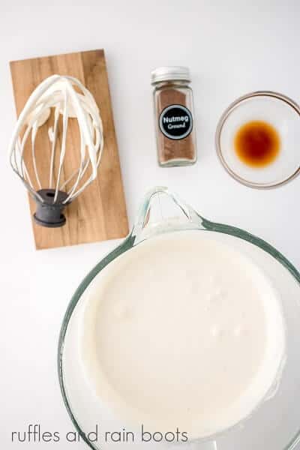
Input: What is the true length of the spice jar lid at 170,73, not its size in pixels?
A) 41 millimetres B) 20 millimetres C) 10 millimetres D) 82 millimetres
Output: A
Input: Which one's longer overall, the whisk attachment at 55,154 or the nutmeg spice jar at 174,116?
A) the nutmeg spice jar B) the whisk attachment
Output: B
Input: What's the as-the-crow-flies distance from the spice jar lid at 170,73 to the whisk attachment at 55,154?
A) 239 millimetres B) 363 millimetres C) 104 millimetres D) 158 millimetres
Output: D
Input: In the real world, how long is the wooden cutting board?
A) 210 millimetres B) 413 millimetres
Output: A
Input: Edge to edge, how wide is the nutmeg spice jar at 174,116?
A) 29 millimetres B) 42 millimetres
Output: B
